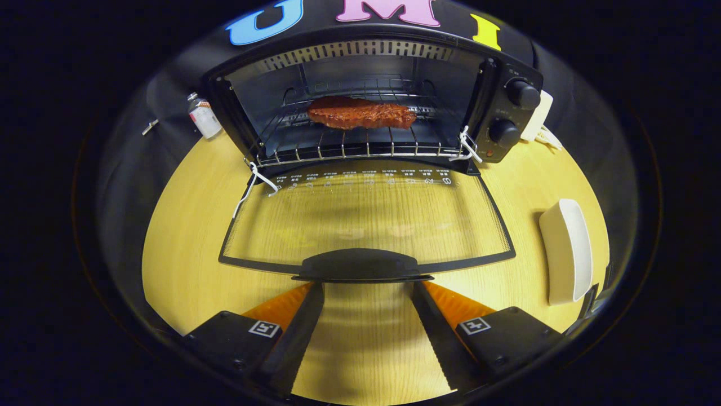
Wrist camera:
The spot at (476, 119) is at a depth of 14.6 cm.
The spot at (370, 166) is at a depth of 22.0 cm.
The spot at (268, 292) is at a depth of 15.5 cm.
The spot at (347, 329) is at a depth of 13.0 cm.
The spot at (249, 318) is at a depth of 6.9 cm.
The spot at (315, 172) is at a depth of 22.4 cm.
